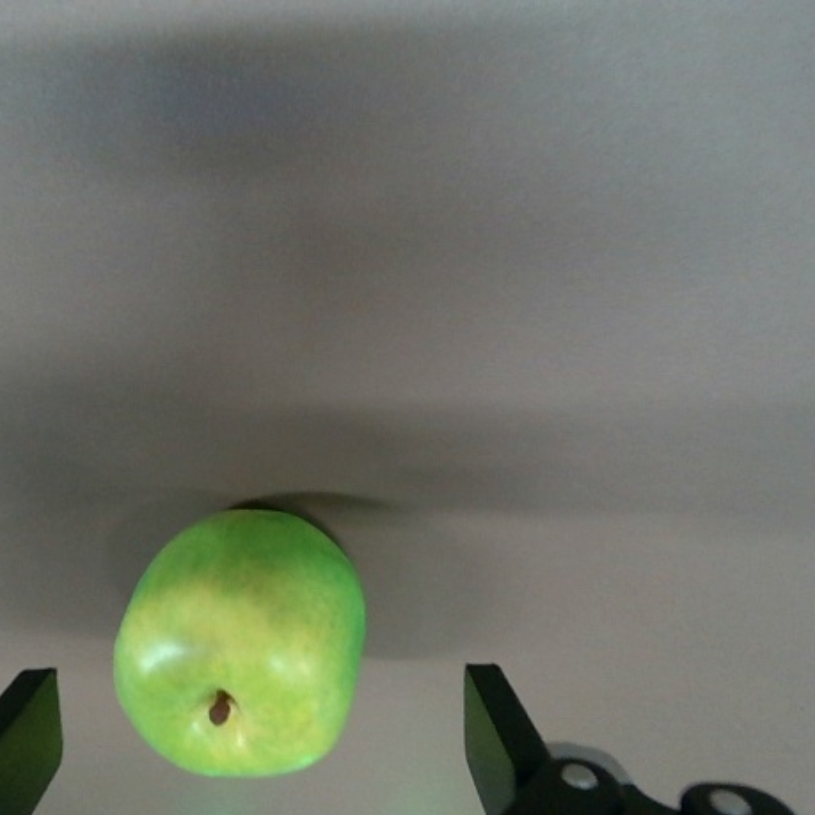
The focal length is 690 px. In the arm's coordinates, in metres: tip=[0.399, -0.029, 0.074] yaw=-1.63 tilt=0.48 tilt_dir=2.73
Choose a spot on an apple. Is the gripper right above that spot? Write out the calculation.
Apple: pixel (244, 641)
Where the gripper would land: (314, 480)
Offset right in the image ≈ -0.011 m
Offset up in the image ≈ -0.016 m
Image right, in the arm's axes = (cos(yaw), sin(yaw)) = (cos(-1.63), sin(-1.63)) = (-0.059, -0.998)
Image up, in the arm's axes = (-sin(yaw), cos(yaw)) = (0.998, -0.059)
Move = offset right × image right + offset up × image up = -0.011 × (-0.059, -0.998) + (-0.016) × (0.998, -0.059) = (-0.015, 0.012) m
New position = tip + move = (0.399, -0.029) + (-0.015, 0.012) = (0.384, -0.017) m
Length of the move = √((-0.015)² + 0.012²) = 0.019 m
Lined up (within 0.02 m)? 0.019 < 0.02, so yes
